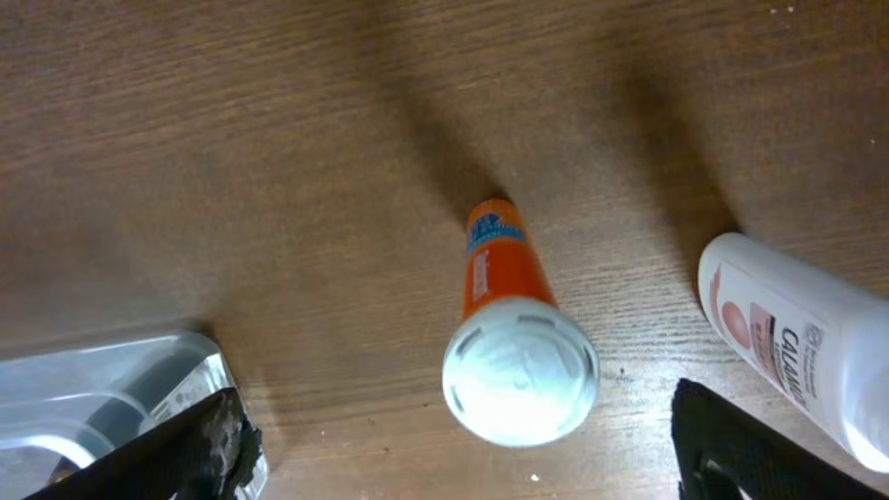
How is the white bottle positioned relative to the gripper's fingertips? Answer with x, y, z in mm, where the camera axes are x forward, y left, z up.
[56, -123, 9]
